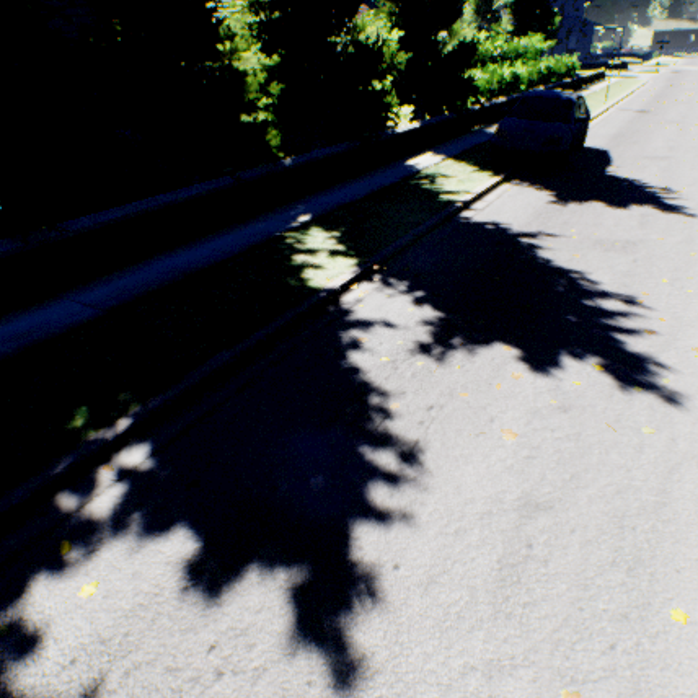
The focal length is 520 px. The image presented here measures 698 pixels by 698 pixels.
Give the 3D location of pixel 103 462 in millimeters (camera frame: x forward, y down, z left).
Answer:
(4344, 911, 1974)

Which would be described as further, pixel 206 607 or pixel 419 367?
pixel 419 367

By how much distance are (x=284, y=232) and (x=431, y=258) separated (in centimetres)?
269

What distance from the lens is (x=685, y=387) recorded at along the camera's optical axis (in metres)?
4.77

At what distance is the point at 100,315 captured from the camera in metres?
6.48

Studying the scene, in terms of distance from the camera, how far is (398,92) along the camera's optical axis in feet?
57.6

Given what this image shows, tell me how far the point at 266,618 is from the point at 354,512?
0.91 m

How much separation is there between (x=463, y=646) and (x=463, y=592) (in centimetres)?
32

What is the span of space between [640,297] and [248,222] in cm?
661

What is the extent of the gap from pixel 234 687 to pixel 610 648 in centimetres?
201

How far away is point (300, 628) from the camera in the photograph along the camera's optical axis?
3.01 metres

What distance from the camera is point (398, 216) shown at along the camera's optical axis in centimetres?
964

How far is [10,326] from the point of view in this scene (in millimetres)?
6322

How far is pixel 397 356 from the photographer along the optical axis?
5527 millimetres

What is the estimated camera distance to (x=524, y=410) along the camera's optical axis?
4604 millimetres

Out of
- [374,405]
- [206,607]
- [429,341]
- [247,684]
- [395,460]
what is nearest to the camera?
[247,684]

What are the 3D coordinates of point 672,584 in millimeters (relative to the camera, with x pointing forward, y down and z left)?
(3074, 1413, -1951)

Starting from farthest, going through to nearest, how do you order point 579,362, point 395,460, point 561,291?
point 561,291 → point 579,362 → point 395,460

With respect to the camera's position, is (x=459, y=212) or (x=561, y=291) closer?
(x=561, y=291)

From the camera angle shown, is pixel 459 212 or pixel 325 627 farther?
pixel 459 212

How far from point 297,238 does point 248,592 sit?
6.41 metres

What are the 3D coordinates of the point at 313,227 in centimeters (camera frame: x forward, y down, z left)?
(923, -216, 60)

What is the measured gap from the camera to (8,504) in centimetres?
384
